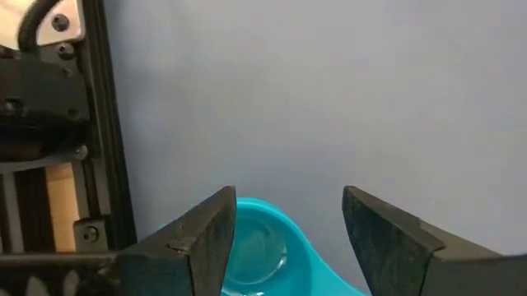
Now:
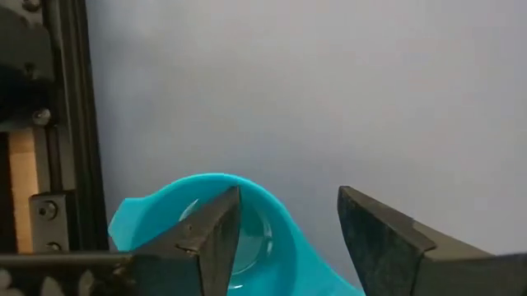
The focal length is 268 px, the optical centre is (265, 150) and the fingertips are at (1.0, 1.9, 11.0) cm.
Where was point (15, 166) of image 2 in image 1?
[55, 196]
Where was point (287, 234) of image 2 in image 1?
[301, 249]
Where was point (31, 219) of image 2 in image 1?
[76, 243]
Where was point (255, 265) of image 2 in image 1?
[272, 277]
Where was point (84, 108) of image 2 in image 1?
[113, 139]
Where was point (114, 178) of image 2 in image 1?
[141, 201]
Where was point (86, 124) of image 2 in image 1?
[115, 154]
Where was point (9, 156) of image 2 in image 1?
[49, 186]
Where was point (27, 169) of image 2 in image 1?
[68, 199]
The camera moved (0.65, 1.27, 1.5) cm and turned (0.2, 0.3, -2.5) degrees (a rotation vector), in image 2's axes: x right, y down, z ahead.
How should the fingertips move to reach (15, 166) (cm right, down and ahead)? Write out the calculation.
In image 1: (55, 196)
Lens distortion: small
With the camera's turn undone = (55, 196) rotated by (-0.2, -0.3, 2.5) degrees = (51, 188)
Shift in x = 51 - 15 = 36 px
Pixels from centre = 51 - 265 = -214 px
Depth = (focal length * move right - pixels from centre * move ahead) / shift = (268 * 0.65 - (-214) * 1.5) / 36 = (174.2 - (-321)) / 36 = 495.2 / 36 = 13.8 cm
Right of the camera ≈ -13.1 cm
Down from the camera ≈ 0.8 cm
Offset = (right, down, depth) - fingertips = (-13.1, 0.8, 13.8) - (1.0, 1.9, 11.0) = (-14.1, -1.1, 2.8) cm
Between the fingers? no
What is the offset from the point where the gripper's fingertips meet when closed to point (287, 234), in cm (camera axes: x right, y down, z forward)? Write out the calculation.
In image 1: (301, 249)
Lens distortion: small
With the camera's turn undone = (301, 249) rotated by (-0.2, -0.3, 2.5) degrees = (295, 251)
Shift in y = 251 - 234 = 17 px
Pixels from centre = 251 - 150 = 101 px
Depth = (focal length * move down - pixels from centre * move ahead) / shift = (268 * 1.27 - 101 * 1.5) / 17 = (340.36 - 151.5) / 17 = 188.86 / 17 = 11.1 cm
Right of the camera = (x - centre x) * depth / focal length = (287 - 265) * 11.1 / 268 = 0.9 cm
Down from the camera = (y - centre y) * depth / focal length = (234 - 150) * 11.1 / 268 = 3.5 cm
Offset = (right, down, depth) - fingertips = (0.9, 3.5, 11.1) - (1.0, 1.9, 11.0) = (-0.1, 1.6, 0.1) cm
Between the fingers? maybe
